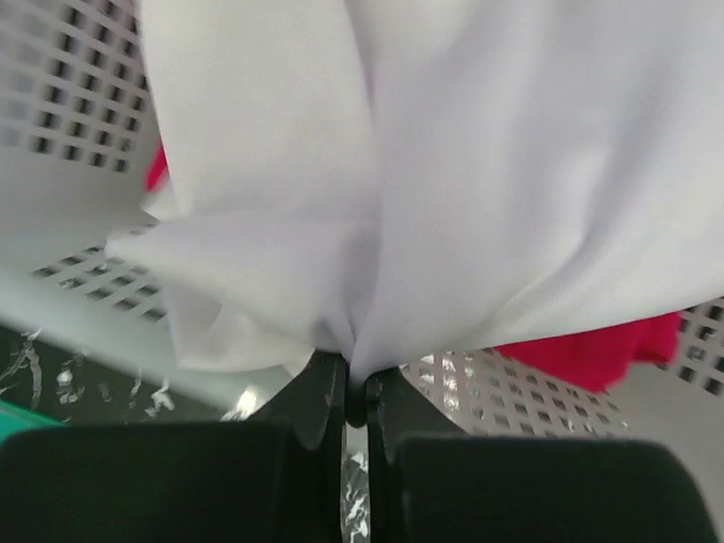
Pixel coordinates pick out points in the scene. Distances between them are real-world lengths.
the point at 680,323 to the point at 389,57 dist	18.9 centimeters
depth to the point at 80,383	26.9 centimeters
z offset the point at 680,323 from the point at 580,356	5.0 centimeters
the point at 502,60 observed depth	15.1 centimeters
